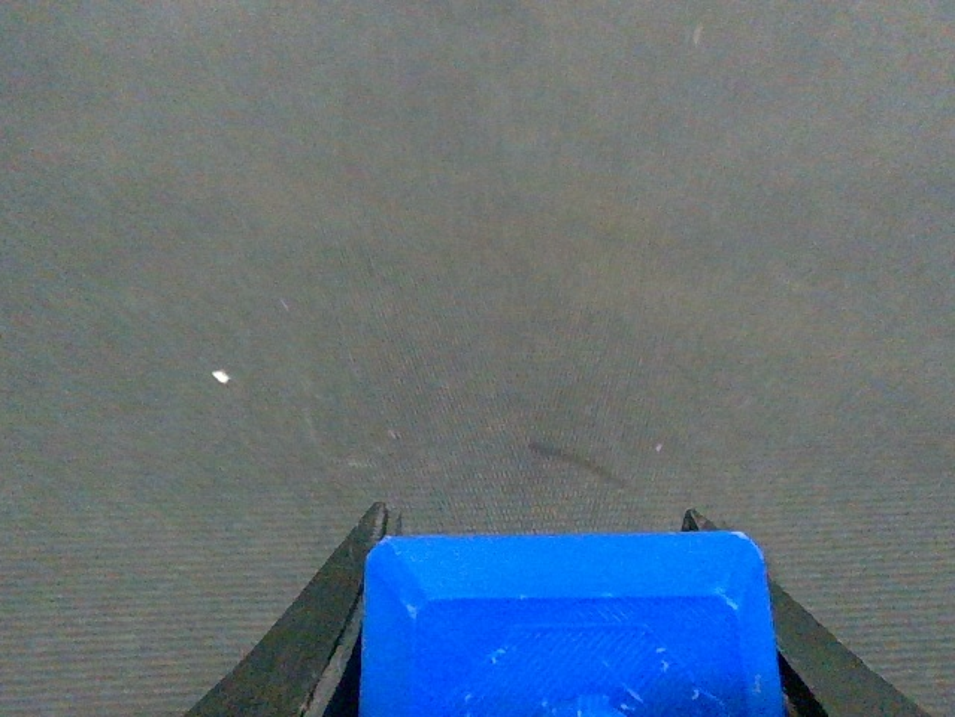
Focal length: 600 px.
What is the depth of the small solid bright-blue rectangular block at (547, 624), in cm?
6.5
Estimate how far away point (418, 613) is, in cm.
6.2
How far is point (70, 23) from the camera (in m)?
0.294
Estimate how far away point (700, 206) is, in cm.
26.2
